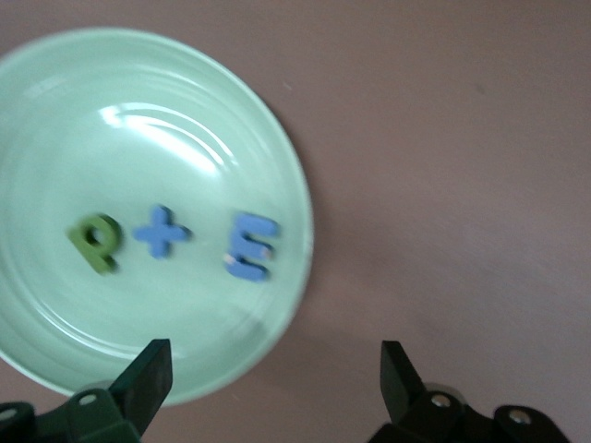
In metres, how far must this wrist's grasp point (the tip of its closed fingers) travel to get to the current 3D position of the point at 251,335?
0.04

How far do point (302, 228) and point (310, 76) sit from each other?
0.09 meters

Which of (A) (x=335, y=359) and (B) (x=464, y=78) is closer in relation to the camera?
(B) (x=464, y=78)

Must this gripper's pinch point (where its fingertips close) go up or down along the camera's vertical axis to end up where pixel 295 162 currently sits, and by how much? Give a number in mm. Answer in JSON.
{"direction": "up", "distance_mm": 94}

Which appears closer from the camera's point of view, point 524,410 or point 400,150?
point 524,410

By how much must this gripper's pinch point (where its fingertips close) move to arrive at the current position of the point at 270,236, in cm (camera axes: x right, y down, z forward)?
(-0.6, -5.6, 3.8)

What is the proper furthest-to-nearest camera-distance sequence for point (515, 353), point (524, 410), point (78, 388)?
point (515, 353), point (78, 388), point (524, 410)

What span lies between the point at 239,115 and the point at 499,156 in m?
0.15

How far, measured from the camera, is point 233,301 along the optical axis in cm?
21.1

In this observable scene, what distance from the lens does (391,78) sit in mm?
201

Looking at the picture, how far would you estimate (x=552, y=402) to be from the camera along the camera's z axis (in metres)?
0.23

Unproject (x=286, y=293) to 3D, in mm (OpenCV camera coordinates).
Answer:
(-6, 37, 197)

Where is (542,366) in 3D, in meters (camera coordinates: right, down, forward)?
(0.155, 0.090, 0.225)

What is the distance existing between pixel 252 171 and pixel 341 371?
13.5 cm

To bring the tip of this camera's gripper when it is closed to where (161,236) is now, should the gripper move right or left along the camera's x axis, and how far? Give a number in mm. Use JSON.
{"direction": "left", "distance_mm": 68}

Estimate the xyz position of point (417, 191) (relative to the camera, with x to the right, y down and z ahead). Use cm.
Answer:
(7.0, -2.0, 21.0)

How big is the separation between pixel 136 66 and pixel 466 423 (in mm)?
210

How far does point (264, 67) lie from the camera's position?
20.0 centimetres

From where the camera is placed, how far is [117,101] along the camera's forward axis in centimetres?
19.4

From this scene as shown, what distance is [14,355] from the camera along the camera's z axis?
19.9cm

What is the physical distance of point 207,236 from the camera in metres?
0.21

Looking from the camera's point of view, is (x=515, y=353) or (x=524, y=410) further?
(x=515, y=353)

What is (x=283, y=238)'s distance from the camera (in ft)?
0.66

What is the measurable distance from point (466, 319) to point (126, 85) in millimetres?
240

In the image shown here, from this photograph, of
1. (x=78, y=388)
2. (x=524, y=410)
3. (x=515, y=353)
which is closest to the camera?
(x=524, y=410)

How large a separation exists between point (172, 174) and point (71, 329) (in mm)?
112

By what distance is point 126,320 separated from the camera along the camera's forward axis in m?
0.21
